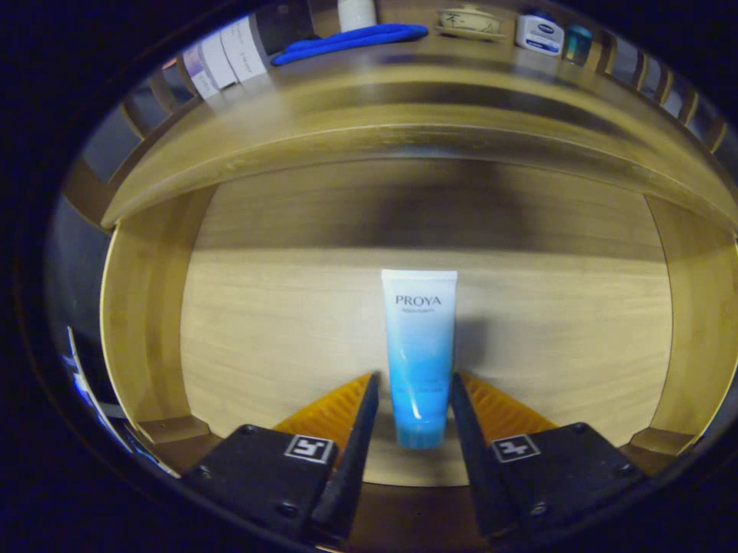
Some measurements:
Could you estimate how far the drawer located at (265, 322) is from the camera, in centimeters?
16.2 centimeters
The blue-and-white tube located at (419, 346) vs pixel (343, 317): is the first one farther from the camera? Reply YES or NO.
NO
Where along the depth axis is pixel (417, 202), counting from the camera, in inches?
6.5 inches
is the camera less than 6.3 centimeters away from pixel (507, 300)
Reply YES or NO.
NO
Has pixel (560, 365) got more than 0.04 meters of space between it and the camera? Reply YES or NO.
YES
